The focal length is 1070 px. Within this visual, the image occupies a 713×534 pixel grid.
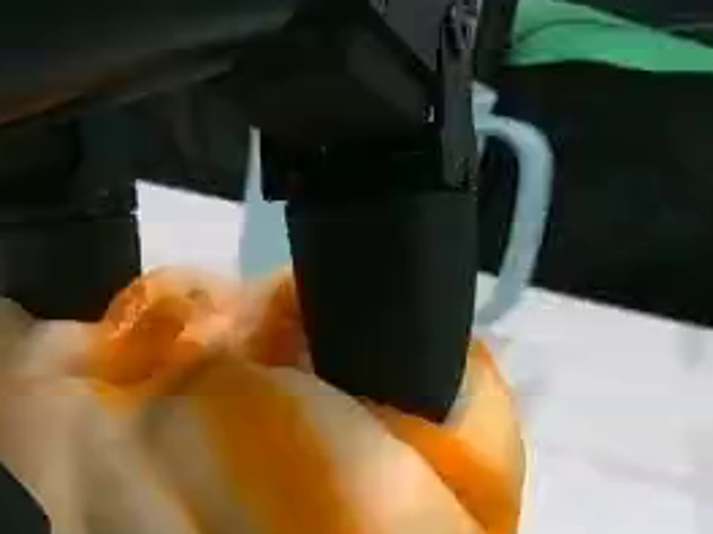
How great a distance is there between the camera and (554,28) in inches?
28.39

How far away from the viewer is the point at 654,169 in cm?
69.6

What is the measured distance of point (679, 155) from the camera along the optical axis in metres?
0.697

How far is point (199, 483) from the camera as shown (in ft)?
0.377

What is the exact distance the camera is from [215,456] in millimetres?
116

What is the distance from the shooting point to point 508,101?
27.28 inches

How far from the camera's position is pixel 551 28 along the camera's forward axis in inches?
28.37

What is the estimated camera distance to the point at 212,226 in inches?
21.63

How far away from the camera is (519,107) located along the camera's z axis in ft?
2.276
